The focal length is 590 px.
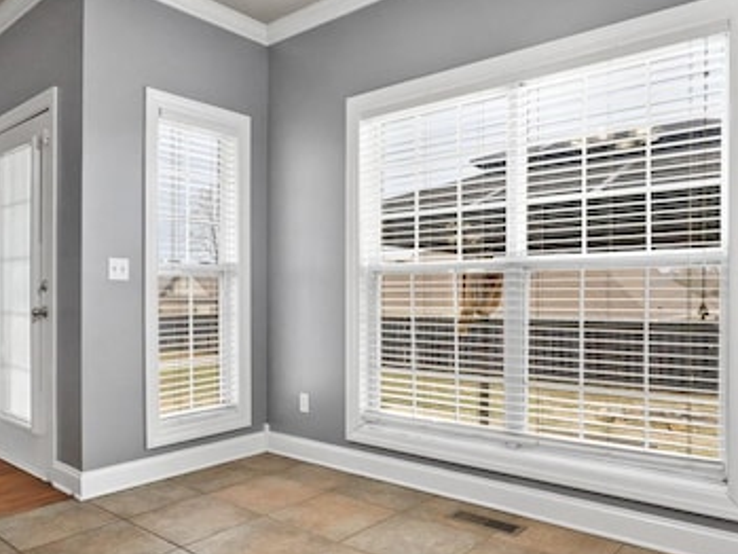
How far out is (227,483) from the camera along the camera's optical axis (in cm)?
325

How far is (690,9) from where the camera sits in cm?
248

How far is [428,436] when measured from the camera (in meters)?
3.19

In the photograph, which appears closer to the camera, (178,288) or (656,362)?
(656,362)

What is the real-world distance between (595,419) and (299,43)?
2.87 metres

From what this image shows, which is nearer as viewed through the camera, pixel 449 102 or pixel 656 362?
pixel 656 362

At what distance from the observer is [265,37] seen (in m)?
4.03

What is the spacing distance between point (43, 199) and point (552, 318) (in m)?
2.86

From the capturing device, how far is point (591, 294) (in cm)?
272

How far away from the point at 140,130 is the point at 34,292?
3.77ft

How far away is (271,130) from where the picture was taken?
4.02 metres

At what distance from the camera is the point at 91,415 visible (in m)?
3.02

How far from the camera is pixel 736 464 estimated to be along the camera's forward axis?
7.60 feet

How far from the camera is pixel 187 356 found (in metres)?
3.51

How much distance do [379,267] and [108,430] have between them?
5.72 feet

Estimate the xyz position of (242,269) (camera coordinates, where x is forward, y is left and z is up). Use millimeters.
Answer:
(3828, 837, 43)

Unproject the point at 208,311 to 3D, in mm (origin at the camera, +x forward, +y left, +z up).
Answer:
(3667, 1020, -225)

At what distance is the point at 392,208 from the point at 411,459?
1.42 m

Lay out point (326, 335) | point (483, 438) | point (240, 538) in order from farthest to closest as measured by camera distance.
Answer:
point (326, 335) > point (483, 438) > point (240, 538)

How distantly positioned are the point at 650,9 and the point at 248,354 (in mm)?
2836

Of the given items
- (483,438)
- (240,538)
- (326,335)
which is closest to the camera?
(240,538)

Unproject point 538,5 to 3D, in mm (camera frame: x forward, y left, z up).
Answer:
(2896, -786, 1273)

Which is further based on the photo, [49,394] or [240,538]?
[49,394]
